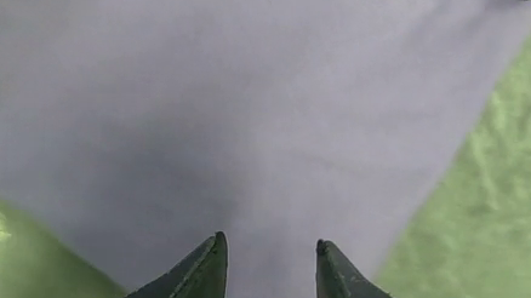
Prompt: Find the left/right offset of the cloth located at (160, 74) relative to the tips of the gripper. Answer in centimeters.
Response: The arm's lateral step to align the jaws with the cloth located at (160, 74) is 5.0 cm to the left.

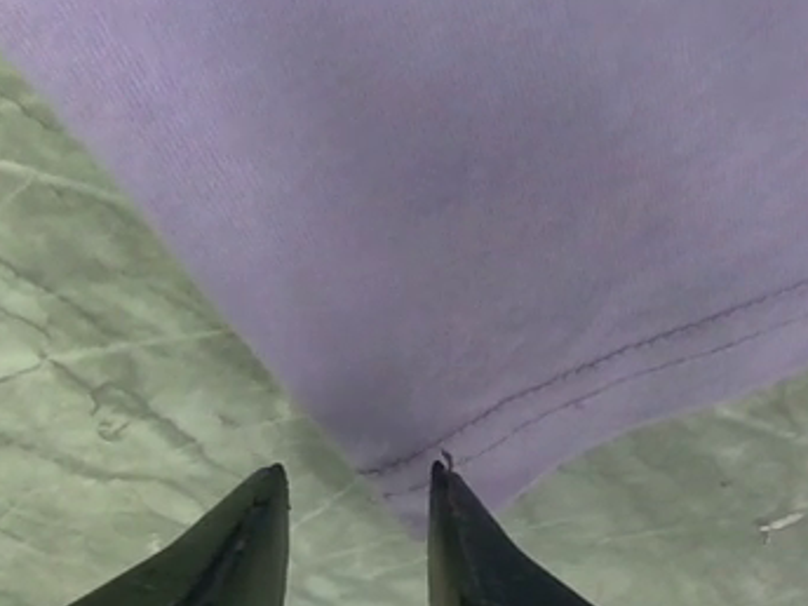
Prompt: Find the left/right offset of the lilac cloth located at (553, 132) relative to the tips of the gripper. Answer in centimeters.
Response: The arm's lateral step to align the jaws with the lilac cloth located at (553, 132) is 2.7 cm to the right.

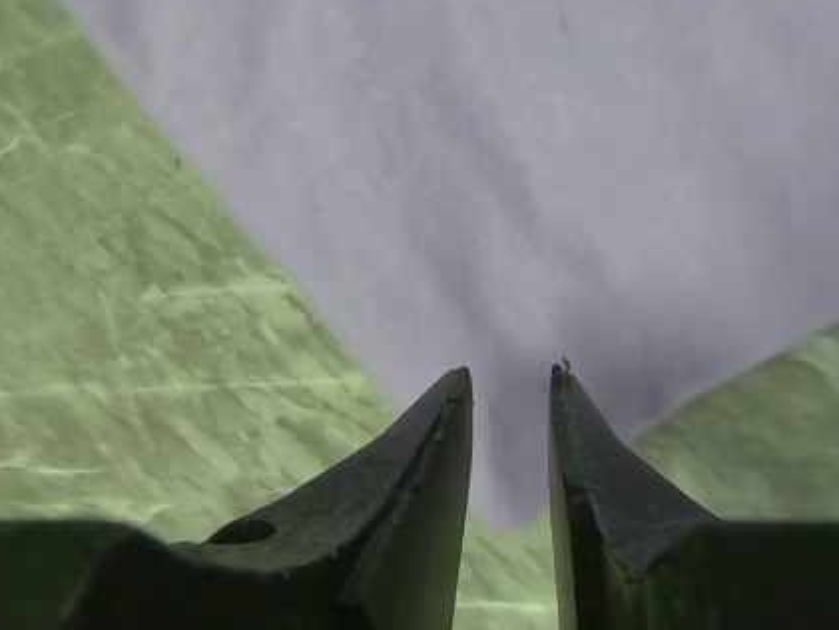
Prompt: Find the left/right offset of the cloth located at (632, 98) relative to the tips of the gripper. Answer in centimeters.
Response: The arm's lateral step to align the jaws with the cloth located at (632, 98) is 2.5 cm to the right.

